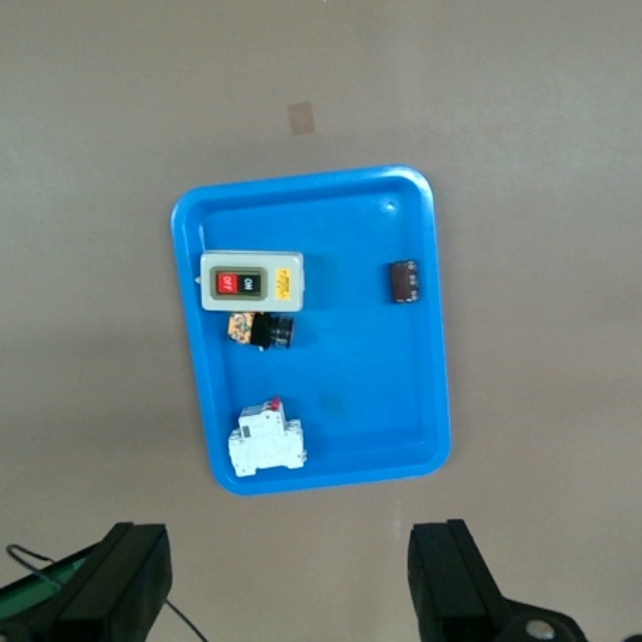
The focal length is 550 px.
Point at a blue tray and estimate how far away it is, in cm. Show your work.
Position in the image: (359, 374)
Edge pixels: (297, 177), (333, 484)
Size in the image = sqrt((333 - 297)^2 + (484 - 177)^2) = 309 px
Physical size: about 32.6 cm
Depth = focal length * physical size / size in the image = 550 * 32.6 / 309 = 58.0 cm
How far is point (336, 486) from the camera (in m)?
0.64
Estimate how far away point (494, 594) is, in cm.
13.4
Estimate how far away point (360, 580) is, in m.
0.67
